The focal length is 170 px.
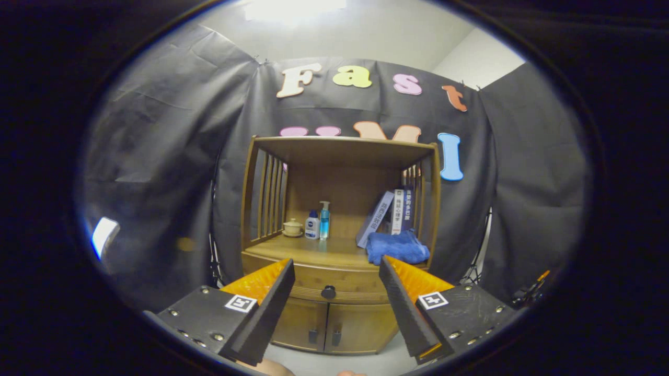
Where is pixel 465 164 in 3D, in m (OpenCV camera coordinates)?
(0.740, -0.207, 0.780)

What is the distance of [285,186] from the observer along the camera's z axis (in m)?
0.78

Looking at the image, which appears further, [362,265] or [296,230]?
[296,230]

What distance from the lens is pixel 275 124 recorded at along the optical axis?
0.83m

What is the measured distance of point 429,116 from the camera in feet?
2.63

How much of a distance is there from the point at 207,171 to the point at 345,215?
2.439ft

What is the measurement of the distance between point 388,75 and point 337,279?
1.27 metres

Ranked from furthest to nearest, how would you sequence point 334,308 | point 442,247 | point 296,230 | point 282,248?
point 442,247 → point 296,230 → point 282,248 → point 334,308

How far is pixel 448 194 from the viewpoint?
30.68 inches

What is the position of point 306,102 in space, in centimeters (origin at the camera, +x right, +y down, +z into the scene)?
(-18.3, -60.5, 82.3)

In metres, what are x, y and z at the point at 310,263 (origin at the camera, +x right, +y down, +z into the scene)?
(-0.076, 0.212, 0.425)

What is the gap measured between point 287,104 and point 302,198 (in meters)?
0.64

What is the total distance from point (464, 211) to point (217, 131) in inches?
55.86

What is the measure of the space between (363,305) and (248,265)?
362mm

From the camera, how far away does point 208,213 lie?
0.67 metres

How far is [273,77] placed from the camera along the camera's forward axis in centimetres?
83.0

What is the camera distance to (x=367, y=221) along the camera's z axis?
697 millimetres

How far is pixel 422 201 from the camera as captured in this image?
512mm

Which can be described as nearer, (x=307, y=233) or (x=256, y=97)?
(x=307, y=233)

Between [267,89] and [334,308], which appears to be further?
[267,89]

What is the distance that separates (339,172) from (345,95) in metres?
0.53

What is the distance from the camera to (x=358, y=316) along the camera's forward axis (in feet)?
1.27

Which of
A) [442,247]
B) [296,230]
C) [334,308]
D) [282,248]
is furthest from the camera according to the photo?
[442,247]
